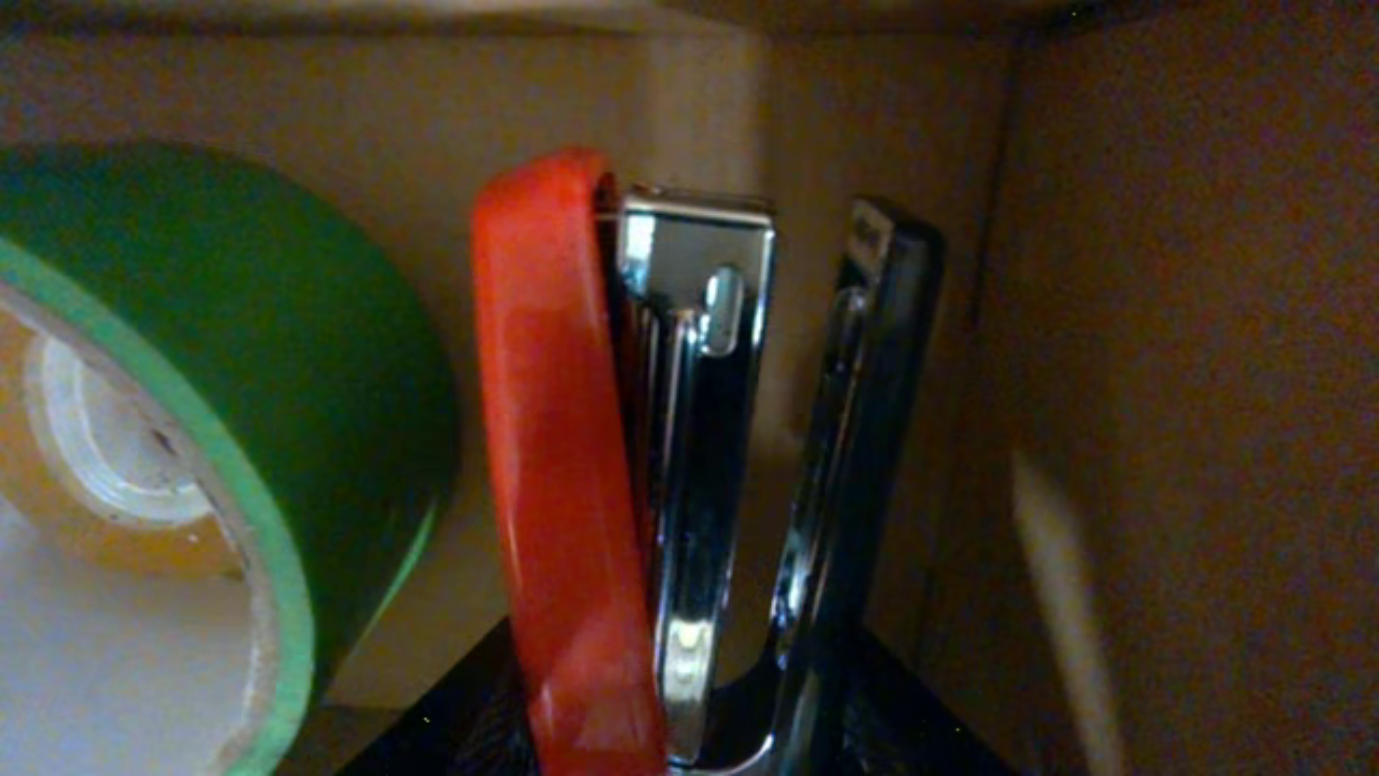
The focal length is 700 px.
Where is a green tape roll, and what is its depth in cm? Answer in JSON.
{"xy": [188, 268], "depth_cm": 7.9}
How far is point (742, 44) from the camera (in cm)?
10.1
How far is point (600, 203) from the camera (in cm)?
6.4
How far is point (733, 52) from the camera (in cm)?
10.1
